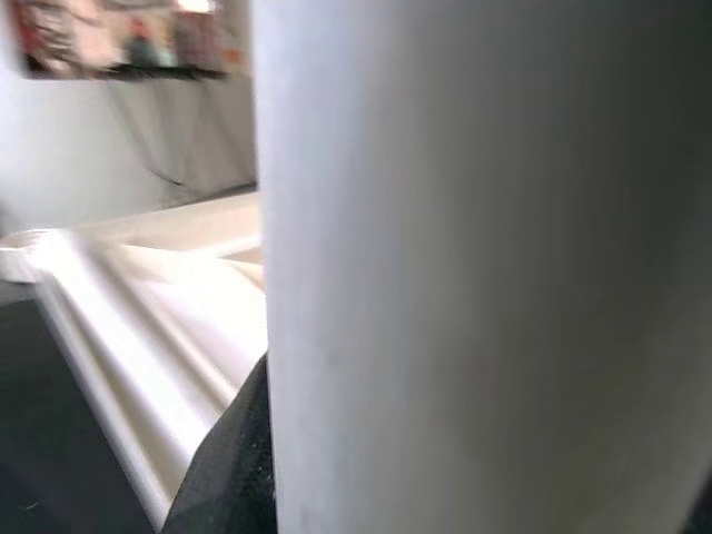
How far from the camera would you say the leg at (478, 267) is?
It's 49 mm away.
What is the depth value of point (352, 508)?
That's 60 mm.
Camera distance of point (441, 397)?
Point (441, 397) sits about 54 mm away.
